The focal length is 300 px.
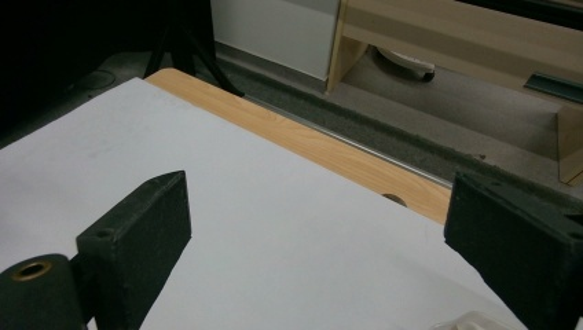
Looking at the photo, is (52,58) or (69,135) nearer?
(69,135)

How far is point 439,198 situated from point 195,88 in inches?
19.49

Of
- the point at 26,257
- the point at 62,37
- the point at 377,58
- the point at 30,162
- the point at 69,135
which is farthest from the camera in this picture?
the point at 377,58

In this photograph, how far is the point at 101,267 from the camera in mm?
58

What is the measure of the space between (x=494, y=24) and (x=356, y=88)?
0.697 m

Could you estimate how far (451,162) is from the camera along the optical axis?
4.383 ft

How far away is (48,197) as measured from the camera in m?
0.403

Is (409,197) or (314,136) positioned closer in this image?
(409,197)

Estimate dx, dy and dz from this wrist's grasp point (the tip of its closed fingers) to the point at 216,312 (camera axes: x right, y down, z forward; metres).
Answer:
(-0.089, 0.153, 0.208)

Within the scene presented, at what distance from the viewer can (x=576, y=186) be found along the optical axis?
4.181 feet

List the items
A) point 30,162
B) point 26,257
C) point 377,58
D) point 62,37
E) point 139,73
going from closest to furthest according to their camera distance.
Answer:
1. point 26,257
2. point 30,162
3. point 62,37
4. point 139,73
5. point 377,58

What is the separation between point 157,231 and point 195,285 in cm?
30.0

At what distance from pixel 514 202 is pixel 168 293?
1.135 ft

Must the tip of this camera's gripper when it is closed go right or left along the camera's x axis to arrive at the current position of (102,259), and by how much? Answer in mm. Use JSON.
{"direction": "left", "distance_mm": 46}

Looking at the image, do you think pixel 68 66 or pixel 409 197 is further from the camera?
pixel 68 66

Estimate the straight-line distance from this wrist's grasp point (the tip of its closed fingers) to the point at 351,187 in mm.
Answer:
341

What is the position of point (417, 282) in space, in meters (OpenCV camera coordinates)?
(0.150, 0.140, 0.354)

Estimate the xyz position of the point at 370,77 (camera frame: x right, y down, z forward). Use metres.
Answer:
(0.466, -0.509, 1.743)

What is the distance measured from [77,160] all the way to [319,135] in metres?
0.388

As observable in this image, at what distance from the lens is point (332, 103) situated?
1567 millimetres

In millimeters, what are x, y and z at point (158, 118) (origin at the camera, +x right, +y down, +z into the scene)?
(-229, -79, 517)

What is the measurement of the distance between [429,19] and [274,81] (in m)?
0.833

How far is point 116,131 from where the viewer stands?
1.617ft

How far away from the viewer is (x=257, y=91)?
5.348ft

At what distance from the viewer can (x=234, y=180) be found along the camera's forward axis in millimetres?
439

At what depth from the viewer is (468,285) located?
0.355 m

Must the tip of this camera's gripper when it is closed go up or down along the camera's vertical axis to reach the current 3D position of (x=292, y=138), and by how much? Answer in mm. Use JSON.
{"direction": "up", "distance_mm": 54}
